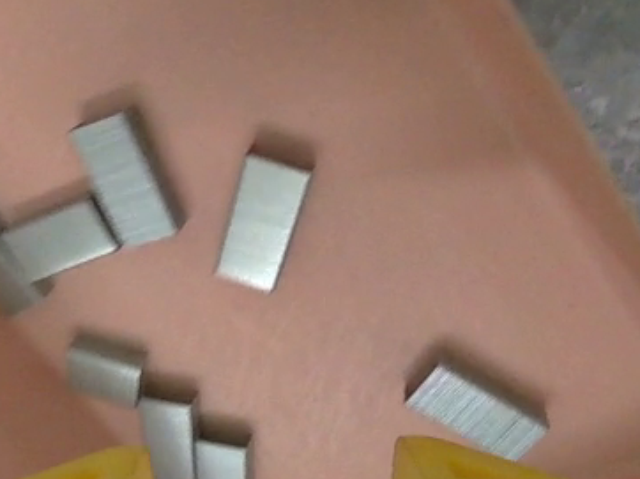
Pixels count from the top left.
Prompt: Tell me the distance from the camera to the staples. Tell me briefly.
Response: Estimated at 13.2 centimeters.

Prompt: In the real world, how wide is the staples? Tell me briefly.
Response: 1.2 centimeters, roughly.

